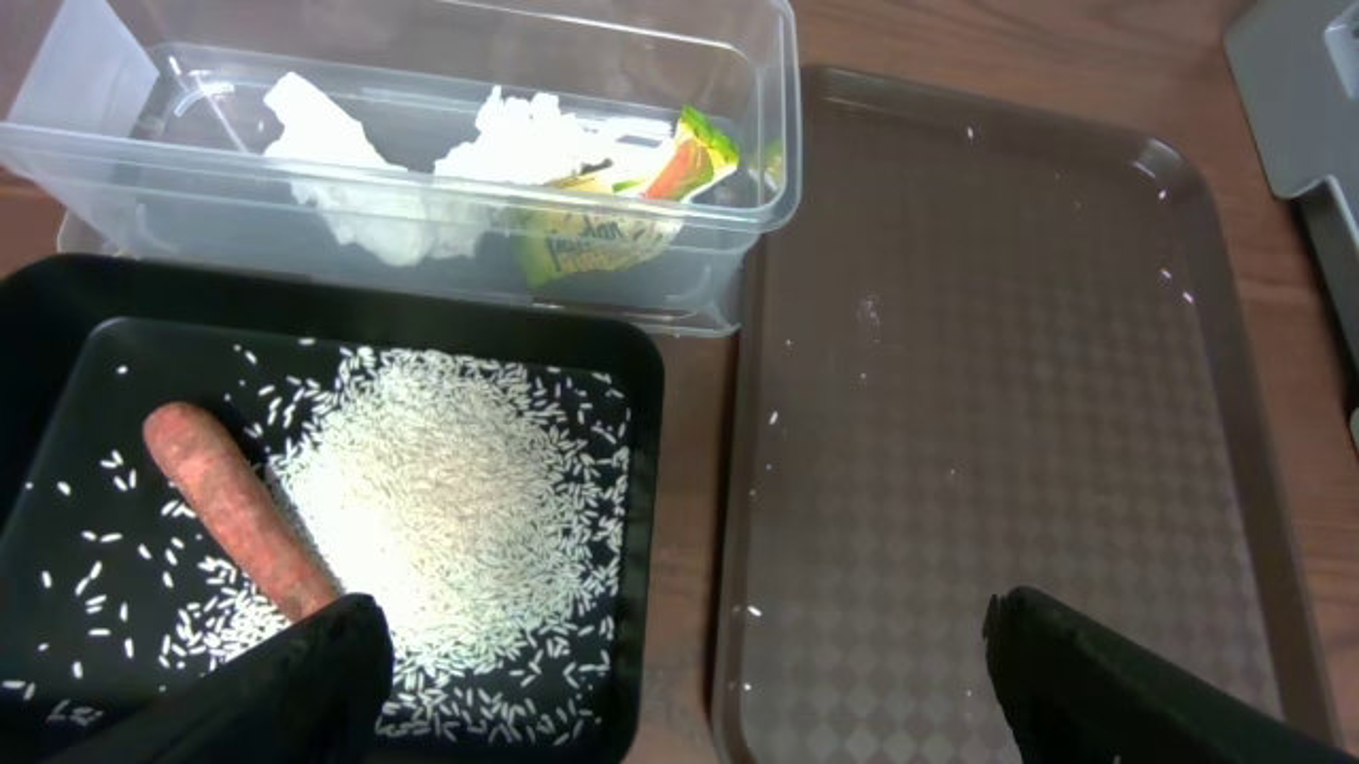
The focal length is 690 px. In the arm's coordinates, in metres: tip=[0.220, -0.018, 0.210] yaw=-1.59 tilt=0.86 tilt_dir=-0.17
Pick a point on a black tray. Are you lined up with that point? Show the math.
Black tray: pixel (88, 404)
Going straight down, the gripper lands at: (591, 652)
Error right in the image ≈ -0.227 m
Error up in the image ≈ 0.098 m
Image right, in the arm's axes = (cos(yaw), sin(yaw)) = (cos(-1.59), sin(-1.59)) = (-0.019, -1.000)
Image up, in the arm's axes = (-sin(yaw), cos(yaw)) = (1.000, -0.019)
Move = error right · image right + error up · image up = -0.227 · (-0.019, -1.000) + 0.098 · (1.000, -0.019) = (0.102, 0.225) m
Target = tip + move = (0.220, -0.018) + (0.102, 0.225) = (0.322, 0.207) m
Distance to move = √(0.102² + 0.225²) = 0.247 m
Lined up (within 0.02 m)? 0.247 ≥ 0.02, so no
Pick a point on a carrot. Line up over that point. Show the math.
Carrot: pixel (236, 516)
Going straight down, the gripper lands at: (591, 652)
Error right in the image ≈ -0.144 m
Error up in the image ≈ 0.046 m
Image right, in the arm's axes = (cos(yaw), sin(yaw)) = (cos(-1.59), sin(-1.59)) = (-0.019, -1.000)
Image up, in the arm's axes = (-sin(yaw), cos(yaw)) = (1.000, -0.019)
Move = error right · image right + error up · image up = -0.144 · (-0.019, -1.000) + 0.046 · (1.000, -0.019) = (0.049, 0.143) m
Target = tip + move = (0.220, -0.018) + (0.049, 0.143) = (0.269, 0.125) m
Distance to move = √(0.049² + 0.143²) = 0.151 m
Lined up before moving (within 0.02 m)? 0.151 ≥ 0.02, so no
